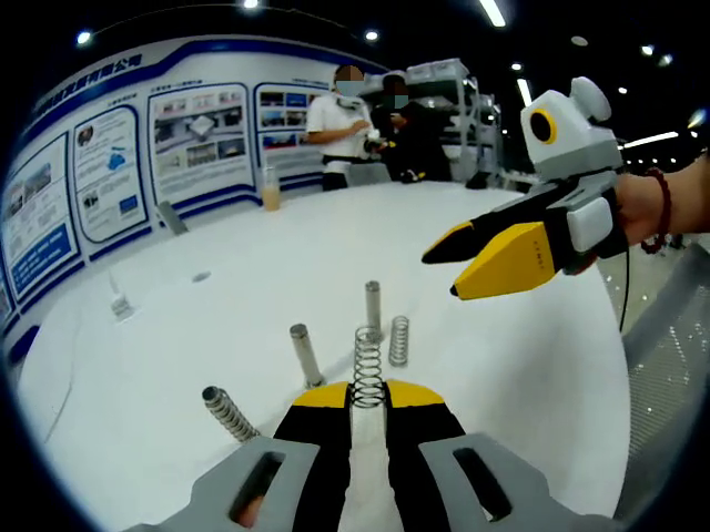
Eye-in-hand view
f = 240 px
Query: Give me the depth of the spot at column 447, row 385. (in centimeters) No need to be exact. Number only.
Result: 16
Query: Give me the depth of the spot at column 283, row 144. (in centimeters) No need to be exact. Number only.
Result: 203
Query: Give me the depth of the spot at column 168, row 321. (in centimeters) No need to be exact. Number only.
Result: 24
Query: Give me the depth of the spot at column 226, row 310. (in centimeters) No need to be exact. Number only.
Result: 27
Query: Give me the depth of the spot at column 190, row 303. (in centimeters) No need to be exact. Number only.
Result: 28
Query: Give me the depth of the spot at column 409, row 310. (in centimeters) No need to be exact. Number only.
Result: 25
